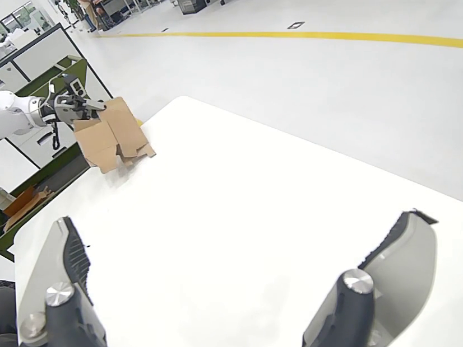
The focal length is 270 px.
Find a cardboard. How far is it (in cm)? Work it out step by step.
Pixel: (109, 137)
Opposite edges: (83, 153), (139, 124)
Apparent span = √((139 - 83)² + (153 - 124)²) = 63 px
Actual span ≈ 14.7 cm
Distance from the camera = focal length × actual span / apparent span = 270 × 14.7 / 63 = 63.0 cm
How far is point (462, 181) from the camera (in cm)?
89.8
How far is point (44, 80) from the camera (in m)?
1.03
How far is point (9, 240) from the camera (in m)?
0.97
